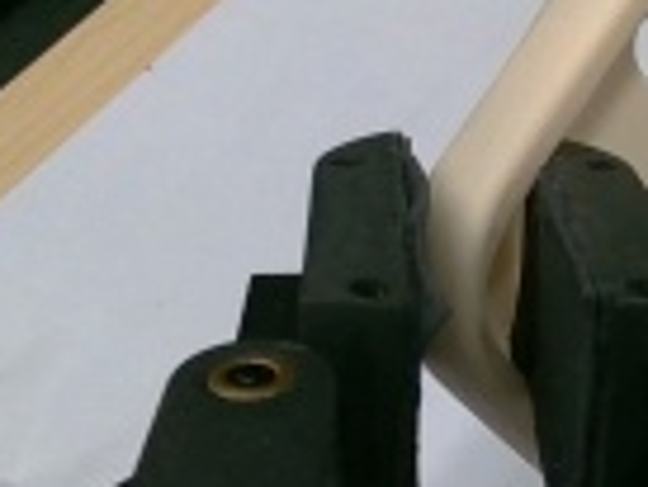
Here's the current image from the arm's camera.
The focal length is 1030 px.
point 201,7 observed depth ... 507 millimetres
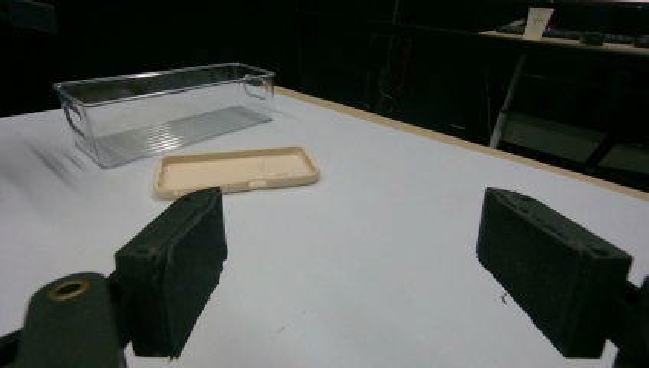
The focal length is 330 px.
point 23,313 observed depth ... 198 millimetres
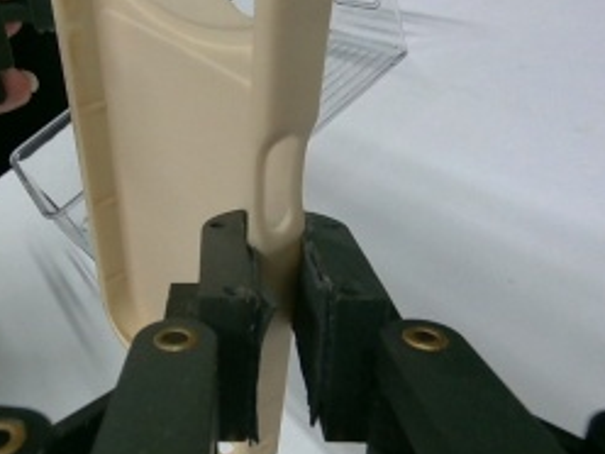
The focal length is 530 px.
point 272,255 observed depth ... 91 millimetres
